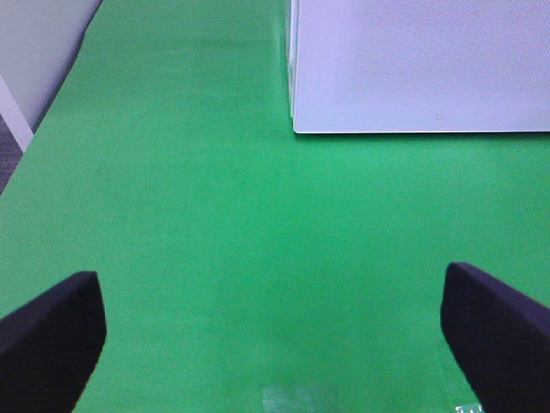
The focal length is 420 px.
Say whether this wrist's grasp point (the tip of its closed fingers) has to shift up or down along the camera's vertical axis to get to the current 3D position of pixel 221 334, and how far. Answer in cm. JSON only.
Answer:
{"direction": "down", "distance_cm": 9.7}

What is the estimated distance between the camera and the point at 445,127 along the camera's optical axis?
1.728 feet

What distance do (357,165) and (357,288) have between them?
16.2cm

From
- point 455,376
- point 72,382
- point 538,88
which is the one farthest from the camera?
point 538,88

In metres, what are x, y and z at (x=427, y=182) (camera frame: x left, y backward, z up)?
(-0.175, -0.485, 0.006)

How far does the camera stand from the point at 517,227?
17.35 inches

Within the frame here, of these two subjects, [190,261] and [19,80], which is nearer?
[190,261]

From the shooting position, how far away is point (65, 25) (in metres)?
0.682

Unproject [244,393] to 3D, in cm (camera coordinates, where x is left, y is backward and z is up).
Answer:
(2.3, -34.1, -16.4)

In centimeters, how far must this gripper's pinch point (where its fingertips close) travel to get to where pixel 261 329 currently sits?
27.1

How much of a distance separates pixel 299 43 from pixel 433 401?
34.6cm

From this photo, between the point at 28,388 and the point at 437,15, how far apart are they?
45.7 cm

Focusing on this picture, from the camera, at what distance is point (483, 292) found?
0.101 m

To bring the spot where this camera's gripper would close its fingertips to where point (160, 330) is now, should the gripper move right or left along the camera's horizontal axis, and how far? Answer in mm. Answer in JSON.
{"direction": "left", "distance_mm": 100}

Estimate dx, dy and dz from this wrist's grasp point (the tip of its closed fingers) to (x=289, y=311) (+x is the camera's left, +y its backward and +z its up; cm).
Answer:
(-1.4, -26.5, -8.1)

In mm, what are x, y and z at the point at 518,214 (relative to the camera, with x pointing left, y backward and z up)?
(-258, -452, -28)

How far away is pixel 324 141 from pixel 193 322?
0.271 meters

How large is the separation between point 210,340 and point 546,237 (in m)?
0.345

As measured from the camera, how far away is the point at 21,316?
3.57 inches

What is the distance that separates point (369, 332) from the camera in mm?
372

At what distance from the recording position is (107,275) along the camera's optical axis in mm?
415

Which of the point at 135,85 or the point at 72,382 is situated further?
the point at 135,85

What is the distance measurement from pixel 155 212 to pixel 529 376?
421mm

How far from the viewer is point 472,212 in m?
0.456

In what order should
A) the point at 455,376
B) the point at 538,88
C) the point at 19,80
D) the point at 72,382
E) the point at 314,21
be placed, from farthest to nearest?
the point at 19,80 > the point at 538,88 > the point at 314,21 > the point at 455,376 > the point at 72,382

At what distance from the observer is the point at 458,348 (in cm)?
11.5

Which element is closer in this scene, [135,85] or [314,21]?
[314,21]
